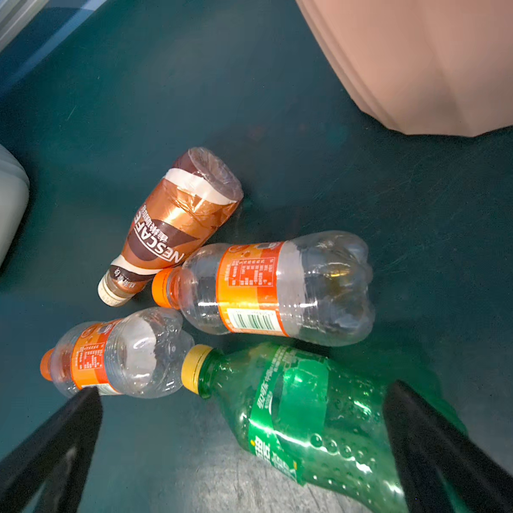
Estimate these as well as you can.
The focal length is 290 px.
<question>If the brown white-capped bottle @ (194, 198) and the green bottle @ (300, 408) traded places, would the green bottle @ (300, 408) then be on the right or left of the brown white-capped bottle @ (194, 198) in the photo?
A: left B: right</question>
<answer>A</answer>
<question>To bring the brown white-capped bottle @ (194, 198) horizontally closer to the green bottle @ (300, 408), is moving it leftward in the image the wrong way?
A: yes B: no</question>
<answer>A</answer>
